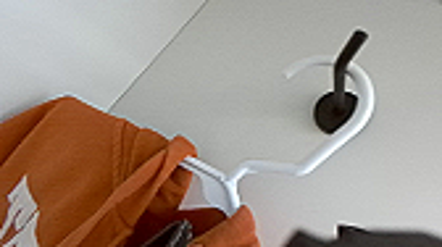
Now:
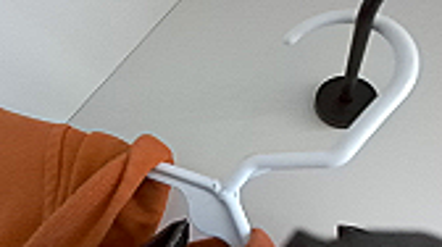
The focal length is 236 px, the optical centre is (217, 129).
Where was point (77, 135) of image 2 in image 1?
[133, 129]
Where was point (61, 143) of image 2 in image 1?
[120, 135]
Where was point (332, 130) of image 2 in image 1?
[323, 135]
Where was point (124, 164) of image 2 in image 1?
[164, 157]
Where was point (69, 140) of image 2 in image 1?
[127, 132]
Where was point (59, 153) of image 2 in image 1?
[118, 143]
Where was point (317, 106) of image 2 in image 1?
[315, 113]
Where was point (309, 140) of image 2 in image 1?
[303, 142]
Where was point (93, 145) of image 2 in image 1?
[141, 141]
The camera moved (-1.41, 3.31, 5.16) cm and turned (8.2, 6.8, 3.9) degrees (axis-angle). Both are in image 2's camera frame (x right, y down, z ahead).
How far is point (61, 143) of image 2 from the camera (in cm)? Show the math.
Match in image 1: (120, 135)
Lens distortion: small
Corrected for the turn = (120, 135) rotated by (-8.2, -6.8, -3.9) degrees = (85, 179)
Parallax in y = 179 - 143 = 36 px
Pixels from centre = 179 - 129 = 50 px
Depth = (focal length * move down - pixels from centre * move ahead) / parallax = (236 * 3.31 - 50 * 5.16) / 36 = (781.16 - 258) / 36 = 523.16 / 36 = 14.5 cm
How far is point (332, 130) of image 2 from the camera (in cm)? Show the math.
Match in image 1: (323, 135)
Lens distortion: small
Corrected for the turn = (323, 135) rotated by (-8.2, -6.8, -3.9) degrees = (293, 162)
Parallax in x = 293 - 332 = -39 px
Pixels from centre = 293 - 217 = 76 px
Depth = (focal length * move right - pixels from centre * move ahead) / parallax = (236 * (-1.41) - 76 * 5.16) / (-39) = (-332.76 - 392.16) / (-39) = -724.92 / (-39) = 18.6 cm
